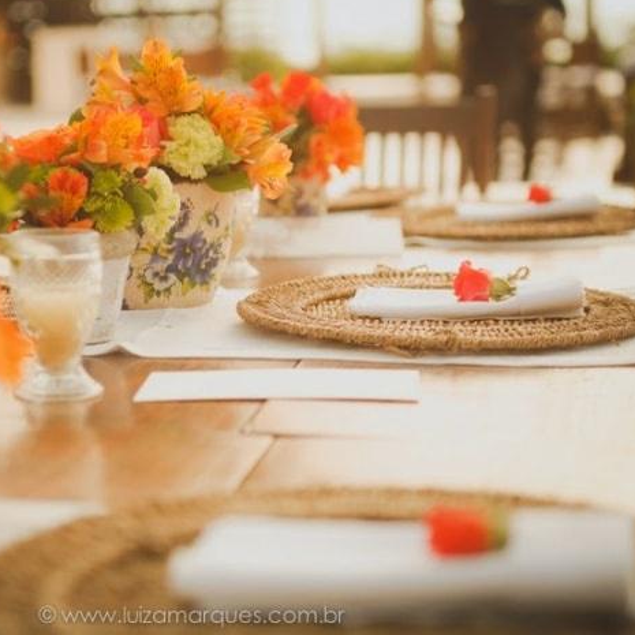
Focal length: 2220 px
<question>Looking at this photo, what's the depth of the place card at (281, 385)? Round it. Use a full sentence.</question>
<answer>Seen from the camera, the place card at (281, 385) lies at a depth of 1.6 m.</answer>
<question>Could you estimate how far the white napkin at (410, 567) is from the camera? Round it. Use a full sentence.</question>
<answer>The estimated depth of the white napkin at (410, 567) from the camera is 1.1 m.</answer>
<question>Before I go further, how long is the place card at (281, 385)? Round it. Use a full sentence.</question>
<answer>Based on the photo, the length of the place card at (281, 385) is estimated at 0.2 m.</answer>
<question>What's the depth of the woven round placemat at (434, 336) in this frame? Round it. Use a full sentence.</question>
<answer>The camera's distance to the woven round placemat at (434, 336) comes out to 1.7 m.</answer>
